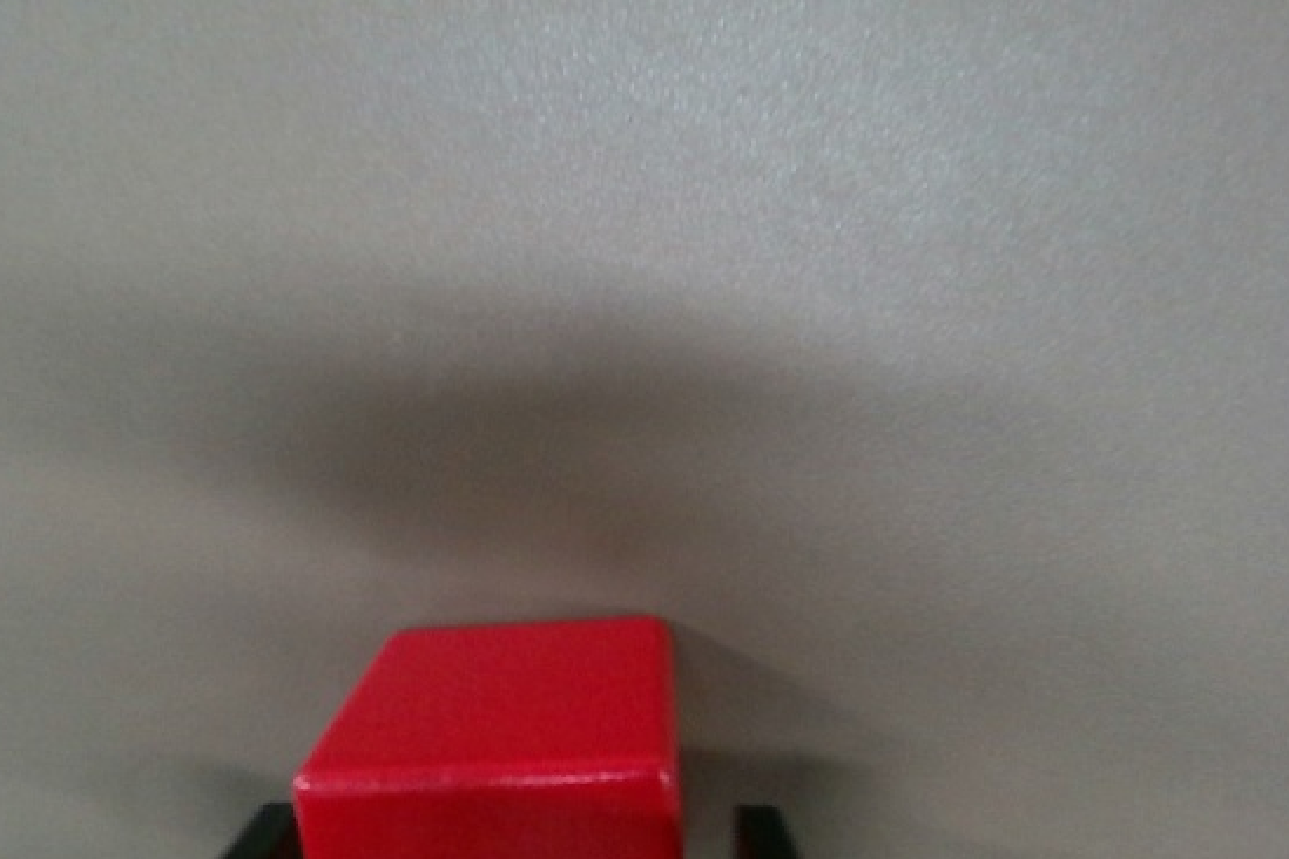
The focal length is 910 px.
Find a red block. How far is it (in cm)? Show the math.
Pixel: (489, 794)
Edge pixels: (307, 852), (680, 832)
Apparent size = sqrt((680 - 307)^2 + (852 - 832)^2) = 374 px
Physical size ≈ 4.6 cm
Distance = focal length * physical size / apparent size = 910 * 4.6 / 374 = 11.2 cm
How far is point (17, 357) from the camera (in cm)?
14.7
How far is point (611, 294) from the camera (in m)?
0.139
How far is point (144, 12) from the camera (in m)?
0.133
